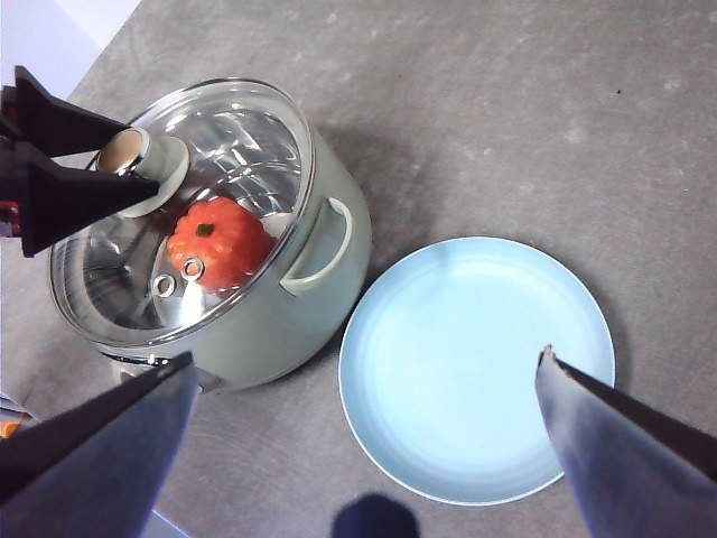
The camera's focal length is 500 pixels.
[INFO] nearest to gripper (the orange pumpkin at column 219, row 241 | the lid at column 241, row 133): The orange pumpkin.
[INFO] axial distance tip to the plate at column 477, row 370: 0.215 m.
[INFO] left-right and up-down from the tool axis to the plate at column 477, row 370: Right 0.085 m and down 0.140 m.
[INFO] required lateral move for the steamer at column 301, row 325: Left.
